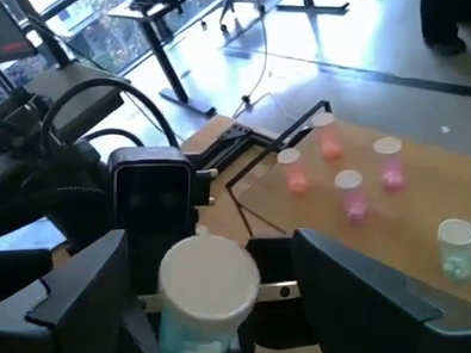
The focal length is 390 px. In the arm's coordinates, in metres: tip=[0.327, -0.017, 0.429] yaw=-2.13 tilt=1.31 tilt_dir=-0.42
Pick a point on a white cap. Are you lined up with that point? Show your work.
White cap: at (208, 276)
Where the gripper would land if lowered vertically: (216, 243)
Gap right in the image ≈ -0.002 m
Gap up in the image ≈ -0.013 m
Image right, in the arm's axes = (cos(yaw), sin(yaw)) = (cos(-2.13), sin(-2.13)) = (-0.531, -0.848)
Image up, in the arm's axes = (-sin(yaw), cos(yaw)) = (0.848, -0.531)
Move = gap right × image right + gap up × image up = -0.002 × (-0.531, -0.848) + (-0.013) × (0.848, -0.531) = (-0.010, 0.009) m
Target = tip + move = (0.327, -0.017) + (-0.010, 0.009) = (0.317, -0.008) m
Length of the move = √((-0.010)² + 0.009²) = 0.013 m
Lined up (within 0.02 m)? 0.013 < 0.02, so yes
